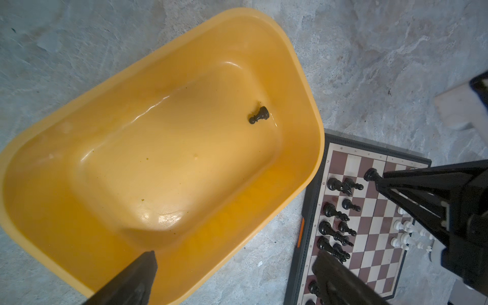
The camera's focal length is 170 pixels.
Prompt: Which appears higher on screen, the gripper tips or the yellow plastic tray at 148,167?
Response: In the photo, the yellow plastic tray at 148,167 appears higher than the gripper tips.

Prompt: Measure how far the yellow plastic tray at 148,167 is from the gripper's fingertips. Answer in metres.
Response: Close to 0.137 metres.

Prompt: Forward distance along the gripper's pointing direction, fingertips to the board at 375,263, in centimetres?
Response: 15.1 centimetres from the fingertips.

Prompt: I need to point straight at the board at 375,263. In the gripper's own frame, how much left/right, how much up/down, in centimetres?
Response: You'd move 27.7 centimetres to the right and 22.5 centimetres down.

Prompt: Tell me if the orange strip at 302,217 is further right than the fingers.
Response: yes

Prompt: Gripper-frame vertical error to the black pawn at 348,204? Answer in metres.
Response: Move 0.090 metres down.

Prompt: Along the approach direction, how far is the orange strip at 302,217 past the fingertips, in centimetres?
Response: I'd say 14.6 centimetres.

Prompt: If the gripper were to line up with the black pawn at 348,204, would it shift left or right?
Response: Hmm, right.

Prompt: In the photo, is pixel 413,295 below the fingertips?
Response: Yes.

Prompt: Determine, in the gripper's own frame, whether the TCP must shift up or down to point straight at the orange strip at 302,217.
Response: It's down in the gripper's frame.

